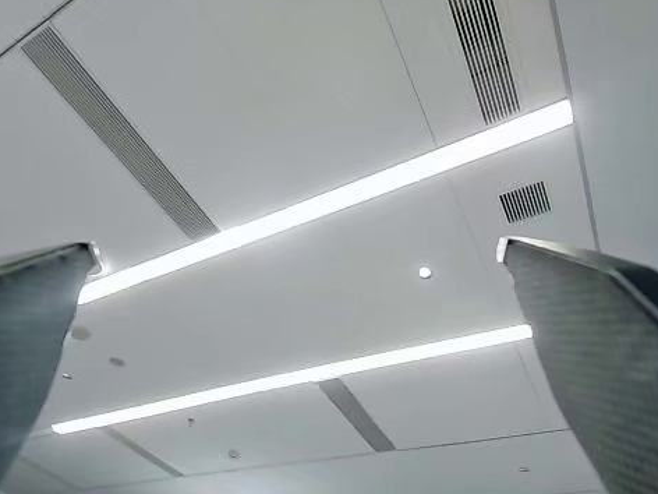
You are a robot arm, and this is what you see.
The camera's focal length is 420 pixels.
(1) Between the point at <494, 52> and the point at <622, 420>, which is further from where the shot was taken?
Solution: the point at <494, 52>
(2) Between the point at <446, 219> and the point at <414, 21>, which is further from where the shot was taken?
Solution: the point at <446, 219>
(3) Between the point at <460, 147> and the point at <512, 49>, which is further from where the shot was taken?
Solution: the point at <460, 147>
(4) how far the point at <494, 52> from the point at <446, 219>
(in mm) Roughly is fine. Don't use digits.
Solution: four hundred seventy-eight millimetres
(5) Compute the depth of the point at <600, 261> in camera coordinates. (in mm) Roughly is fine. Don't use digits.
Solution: seventy millimetres
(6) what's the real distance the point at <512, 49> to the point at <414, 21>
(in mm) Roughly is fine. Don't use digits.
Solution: two hundred thirty-two millimetres
